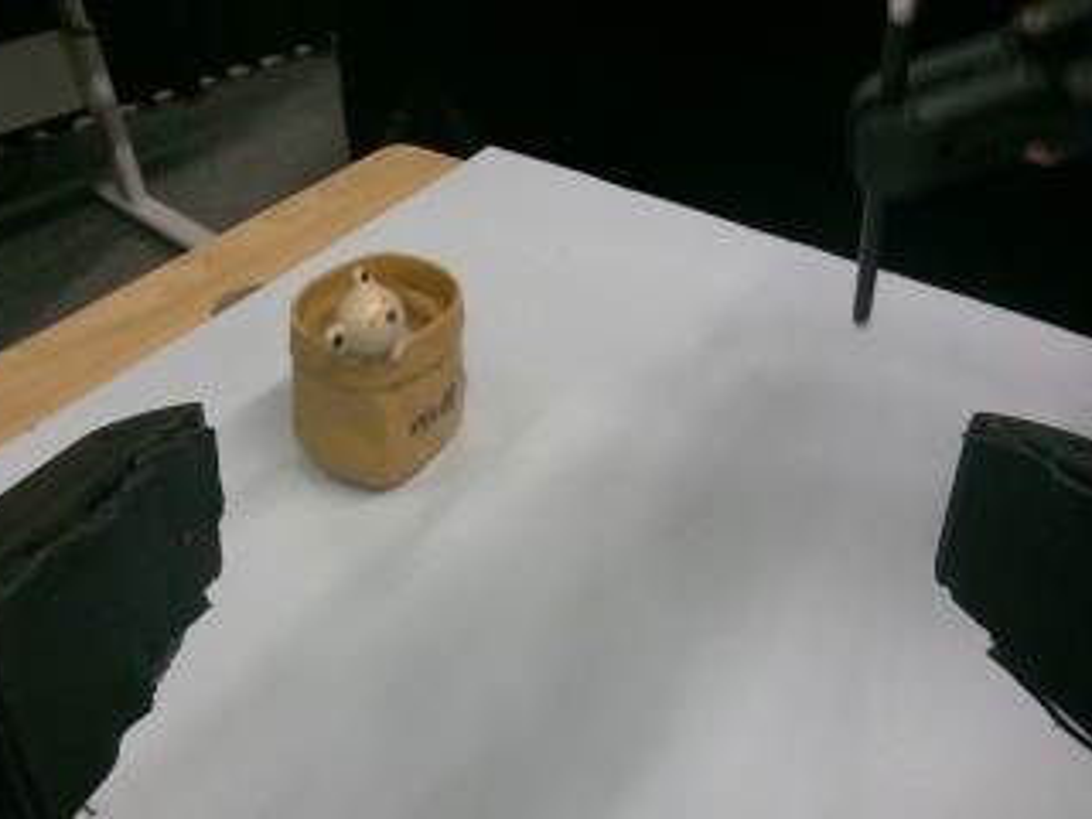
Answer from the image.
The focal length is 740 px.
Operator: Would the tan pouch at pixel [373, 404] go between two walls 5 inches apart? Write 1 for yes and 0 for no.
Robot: 1
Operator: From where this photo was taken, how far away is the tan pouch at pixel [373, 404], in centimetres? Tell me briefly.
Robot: The estimated depth of the tan pouch at pixel [373, 404] from the camera is 30.6 centimetres.
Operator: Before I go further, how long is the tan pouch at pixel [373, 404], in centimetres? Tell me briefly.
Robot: The longest measurement of the tan pouch at pixel [373, 404] is around 10.7 centimetres.
